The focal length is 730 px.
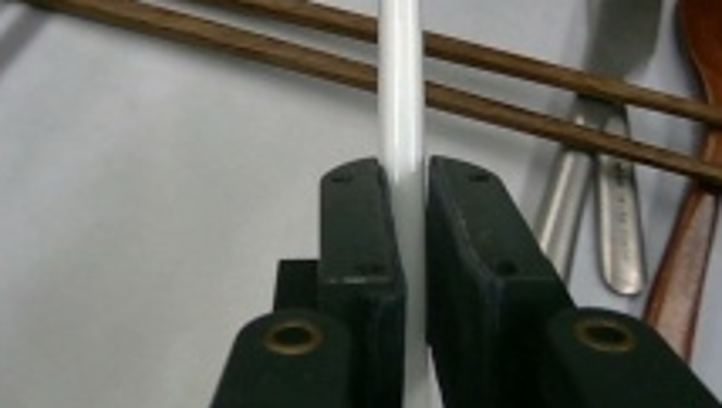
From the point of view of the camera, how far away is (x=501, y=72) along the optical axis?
0.21 m

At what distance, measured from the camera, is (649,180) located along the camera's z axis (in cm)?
21.6

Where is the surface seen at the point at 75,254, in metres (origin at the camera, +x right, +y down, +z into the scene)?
(-0.071, 0.012, 0.180)

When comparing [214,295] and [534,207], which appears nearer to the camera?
[214,295]

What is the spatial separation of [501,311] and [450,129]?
0.482 ft

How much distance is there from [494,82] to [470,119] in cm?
1.5

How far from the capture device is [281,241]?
0.19 metres

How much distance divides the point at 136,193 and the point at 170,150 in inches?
0.59

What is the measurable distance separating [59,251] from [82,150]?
0.090 ft

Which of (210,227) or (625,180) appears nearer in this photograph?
(210,227)

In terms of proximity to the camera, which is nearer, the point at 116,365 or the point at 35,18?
the point at 116,365

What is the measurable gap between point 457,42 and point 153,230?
10.0cm

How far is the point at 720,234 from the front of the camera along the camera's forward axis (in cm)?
21.5

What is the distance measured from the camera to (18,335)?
0.564 feet

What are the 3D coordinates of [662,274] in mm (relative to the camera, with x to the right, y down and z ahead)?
(82, 19, 201)

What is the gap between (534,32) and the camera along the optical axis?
8.95 inches

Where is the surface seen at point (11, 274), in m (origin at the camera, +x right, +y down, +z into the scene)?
(-0.085, 0.017, 0.176)

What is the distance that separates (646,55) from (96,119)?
164mm

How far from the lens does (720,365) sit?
20.1 cm

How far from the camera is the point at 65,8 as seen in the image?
0.20 metres

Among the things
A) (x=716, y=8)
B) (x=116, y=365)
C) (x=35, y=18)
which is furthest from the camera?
(x=716, y=8)

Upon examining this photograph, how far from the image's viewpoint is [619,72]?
0.22 meters

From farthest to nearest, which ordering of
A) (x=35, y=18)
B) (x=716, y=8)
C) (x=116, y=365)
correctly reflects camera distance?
(x=716, y=8) → (x=35, y=18) → (x=116, y=365)
